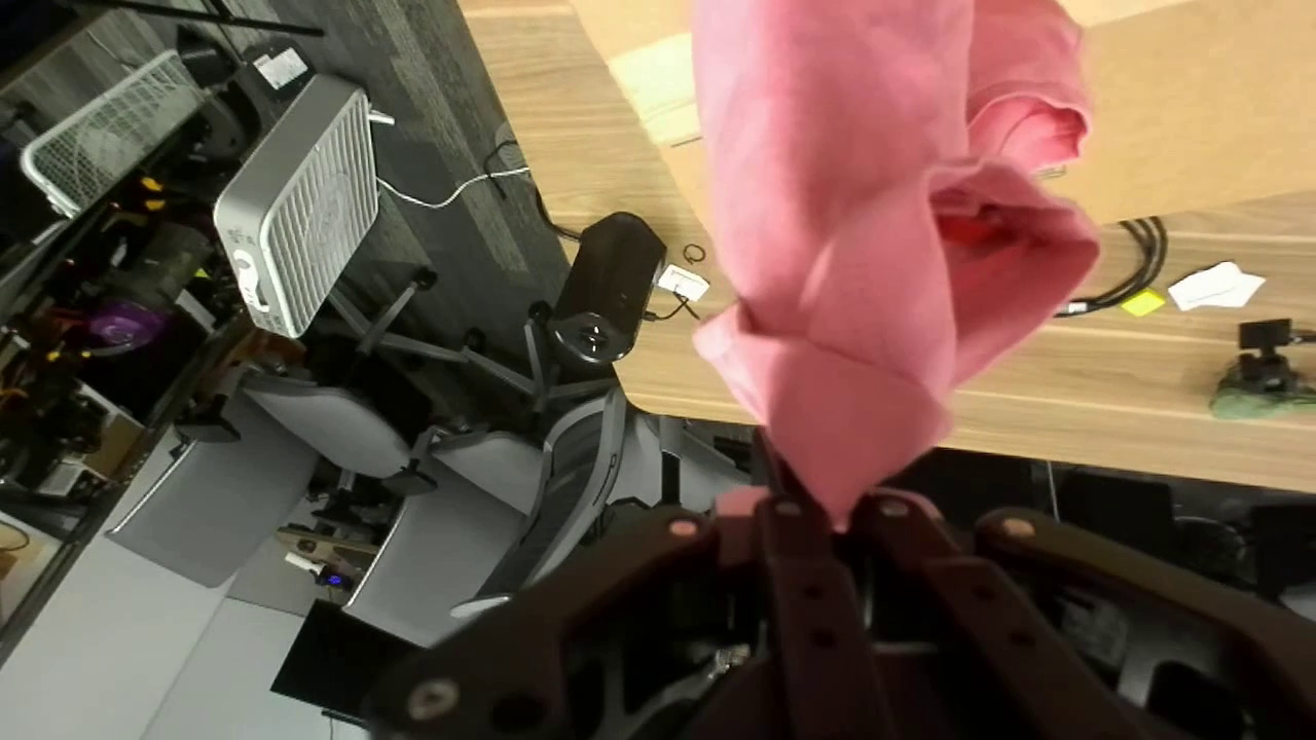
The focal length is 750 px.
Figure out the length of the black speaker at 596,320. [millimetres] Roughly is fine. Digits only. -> 196
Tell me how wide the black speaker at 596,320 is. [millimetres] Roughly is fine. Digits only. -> 108
